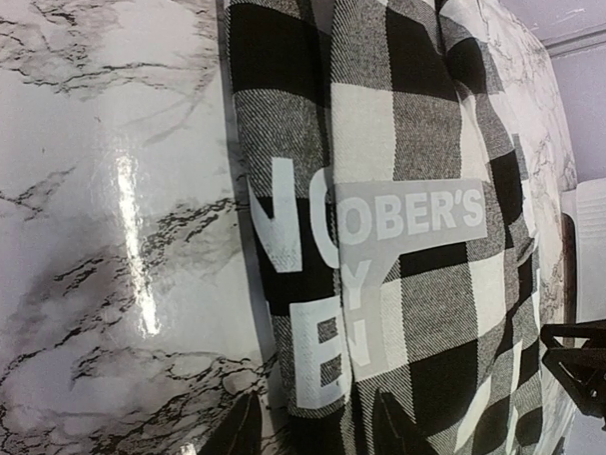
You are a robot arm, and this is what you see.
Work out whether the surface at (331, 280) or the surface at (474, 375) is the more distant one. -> surface at (474, 375)
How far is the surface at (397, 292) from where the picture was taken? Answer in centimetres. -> 12.1
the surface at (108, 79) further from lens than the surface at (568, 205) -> Nope
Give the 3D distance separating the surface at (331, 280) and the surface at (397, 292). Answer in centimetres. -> 2.9
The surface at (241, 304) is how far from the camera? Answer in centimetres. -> 10.8
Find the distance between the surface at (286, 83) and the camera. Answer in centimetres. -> 10.2
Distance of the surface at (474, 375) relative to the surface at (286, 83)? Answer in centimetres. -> 14.7
